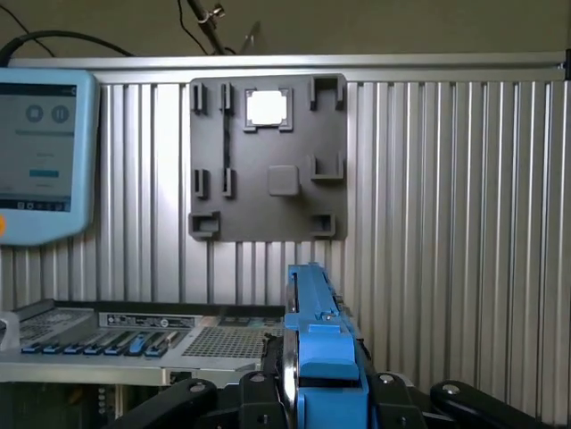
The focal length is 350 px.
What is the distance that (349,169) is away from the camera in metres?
0.464

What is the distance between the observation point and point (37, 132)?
45.1cm

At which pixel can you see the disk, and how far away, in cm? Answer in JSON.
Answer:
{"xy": [317, 343], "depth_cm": 10.0}

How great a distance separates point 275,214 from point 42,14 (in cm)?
152.2

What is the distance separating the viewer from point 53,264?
48.6cm

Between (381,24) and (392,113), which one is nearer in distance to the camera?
(392,113)

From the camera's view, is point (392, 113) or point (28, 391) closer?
point (28, 391)

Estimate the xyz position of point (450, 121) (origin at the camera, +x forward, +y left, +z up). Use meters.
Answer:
(0.457, -0.216, 0.128)

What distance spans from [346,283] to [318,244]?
64 mm

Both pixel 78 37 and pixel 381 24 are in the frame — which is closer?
pixel 78 37

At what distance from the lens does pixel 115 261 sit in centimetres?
48.2

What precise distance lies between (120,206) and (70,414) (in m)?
0.263

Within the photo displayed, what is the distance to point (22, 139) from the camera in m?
0.452

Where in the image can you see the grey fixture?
(268,160)

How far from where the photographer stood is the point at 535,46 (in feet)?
4.151

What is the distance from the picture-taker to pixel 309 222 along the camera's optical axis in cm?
46.3

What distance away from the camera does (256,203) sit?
18.38 inches

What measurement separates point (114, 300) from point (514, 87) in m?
0.608

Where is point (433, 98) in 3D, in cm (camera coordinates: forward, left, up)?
(45.7, -19.4, 15.7)
